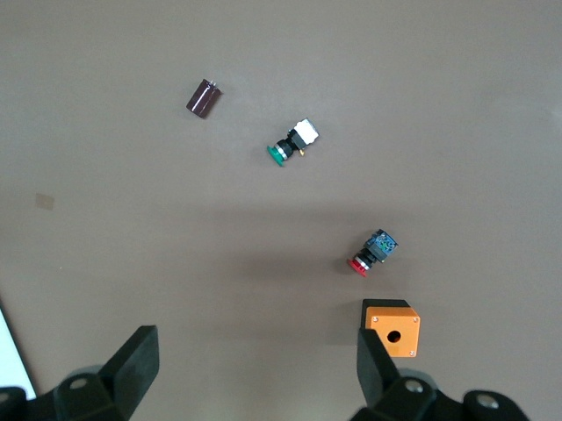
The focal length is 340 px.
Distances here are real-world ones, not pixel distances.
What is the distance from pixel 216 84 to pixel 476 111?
411mm

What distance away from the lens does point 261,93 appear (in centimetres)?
52.9

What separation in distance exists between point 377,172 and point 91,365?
2.012ft

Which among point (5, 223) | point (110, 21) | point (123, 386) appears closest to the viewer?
point (123, 386)

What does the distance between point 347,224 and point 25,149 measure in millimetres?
538

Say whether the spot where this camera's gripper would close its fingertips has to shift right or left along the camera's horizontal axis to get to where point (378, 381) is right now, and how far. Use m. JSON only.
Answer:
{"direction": "right", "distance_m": 0.044}

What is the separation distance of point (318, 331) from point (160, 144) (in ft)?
1.37

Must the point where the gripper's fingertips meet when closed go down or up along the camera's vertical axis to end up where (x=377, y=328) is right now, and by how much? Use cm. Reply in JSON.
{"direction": "down", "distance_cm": 12.6}

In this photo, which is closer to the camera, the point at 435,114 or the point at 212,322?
the point at 435,114

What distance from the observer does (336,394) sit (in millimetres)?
625

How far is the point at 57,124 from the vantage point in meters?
0.54

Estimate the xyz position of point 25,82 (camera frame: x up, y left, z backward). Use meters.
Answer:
(0.203, 0.403, -0.526)

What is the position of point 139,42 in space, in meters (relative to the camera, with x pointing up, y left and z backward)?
(0.260, 0.220, -0.515)

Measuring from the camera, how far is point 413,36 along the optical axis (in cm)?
51.4

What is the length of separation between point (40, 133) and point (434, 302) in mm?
715

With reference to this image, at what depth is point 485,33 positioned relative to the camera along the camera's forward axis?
1.682ft

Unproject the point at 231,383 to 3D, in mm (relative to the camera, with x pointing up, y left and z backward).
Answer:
(-316, 95, -621)

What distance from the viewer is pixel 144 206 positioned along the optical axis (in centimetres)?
56.1

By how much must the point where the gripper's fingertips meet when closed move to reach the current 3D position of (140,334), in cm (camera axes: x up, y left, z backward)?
(0.9, 4.8, 2.5)

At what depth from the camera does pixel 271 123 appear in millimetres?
537

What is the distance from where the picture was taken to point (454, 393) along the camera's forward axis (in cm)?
62.4

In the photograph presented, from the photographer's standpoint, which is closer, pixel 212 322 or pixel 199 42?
pixel 199 42

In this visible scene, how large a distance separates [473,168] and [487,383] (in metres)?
0.40

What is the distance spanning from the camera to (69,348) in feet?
2.00

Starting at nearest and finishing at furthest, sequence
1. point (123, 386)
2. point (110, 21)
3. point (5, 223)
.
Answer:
point (123, 386) < point (110, 21) < point (5, 223)

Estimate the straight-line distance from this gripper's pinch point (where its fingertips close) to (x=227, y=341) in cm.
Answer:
48.3
